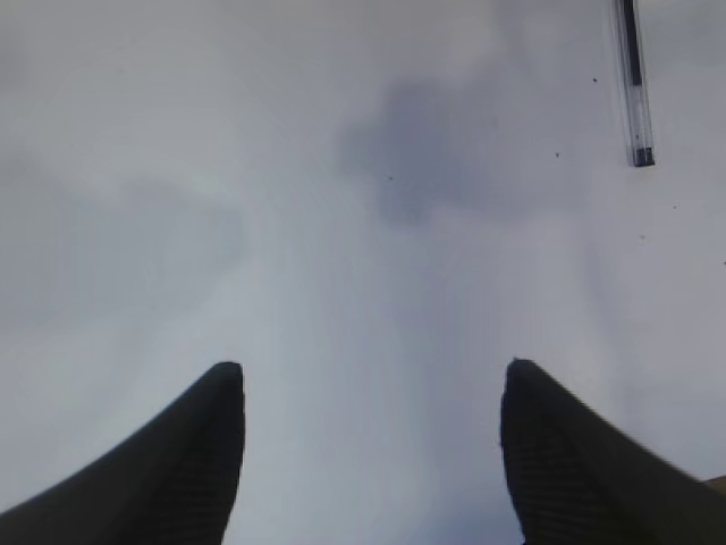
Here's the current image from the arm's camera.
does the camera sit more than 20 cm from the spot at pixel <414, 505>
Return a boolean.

true

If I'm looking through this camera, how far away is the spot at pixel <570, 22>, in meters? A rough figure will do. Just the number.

0.27

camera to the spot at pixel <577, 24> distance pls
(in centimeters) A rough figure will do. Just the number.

27

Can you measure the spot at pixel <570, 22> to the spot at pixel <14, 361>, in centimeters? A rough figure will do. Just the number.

31

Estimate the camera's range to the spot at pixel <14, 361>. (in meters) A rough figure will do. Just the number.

0.26

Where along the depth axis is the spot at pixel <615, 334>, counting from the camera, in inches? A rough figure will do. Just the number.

11

